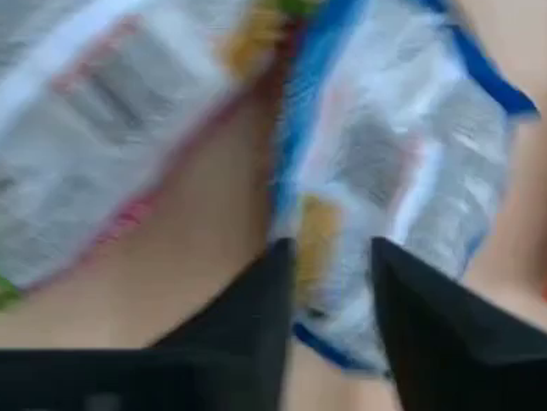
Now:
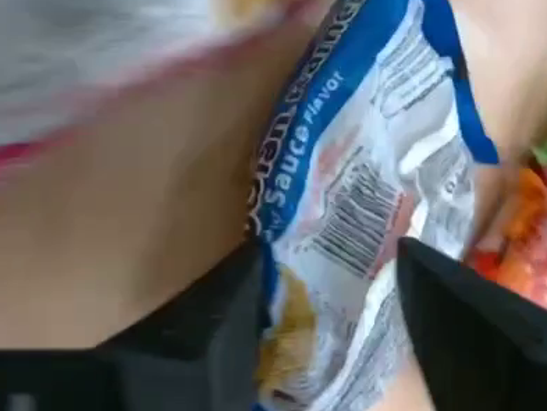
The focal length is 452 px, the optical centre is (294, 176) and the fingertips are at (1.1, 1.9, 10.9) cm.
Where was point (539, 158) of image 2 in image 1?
out of view
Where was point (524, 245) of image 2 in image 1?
out of view
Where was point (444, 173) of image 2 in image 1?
[458, 119]
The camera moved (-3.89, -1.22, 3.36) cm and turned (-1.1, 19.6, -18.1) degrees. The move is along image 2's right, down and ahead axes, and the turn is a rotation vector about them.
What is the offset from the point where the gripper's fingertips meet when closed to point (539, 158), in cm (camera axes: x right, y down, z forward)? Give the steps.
Match in image 1: out of view, so can't triangulate
Depth ≈ 23.9 cm
Right of the camera ≈ 13.1 cm
Down from the camera ≈ -1.0 cm
From the fingertips = (right, down, depth) − fingertips = (13.1, -1.0, 23.9) − (1.1, 1.9, 10.9) = (12.0, -2.9, 13.0) cm
Between the fingers? no
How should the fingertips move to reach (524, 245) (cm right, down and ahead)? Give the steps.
Match in image 1: out of view, so can't triangulate
Depth ≈ 21.6 cm
Right of the camera = (x − centre x) × depth ÷ focal length = (524 − 294) × 21.6 ÷ 452 = 11.0 cm
Down from the camera = (y − centre y) × depth ÷ focal length = (245 − 176) × 21.6 ÷ 452 = 3.3 cm
From the fingertips = (right, down, depth) − fingertips = (11.0, 3.3, 21.6) − (1.1, 1.9, 10.9) = (9.9, 1.4, 10.7) cm
Between the fingers? no
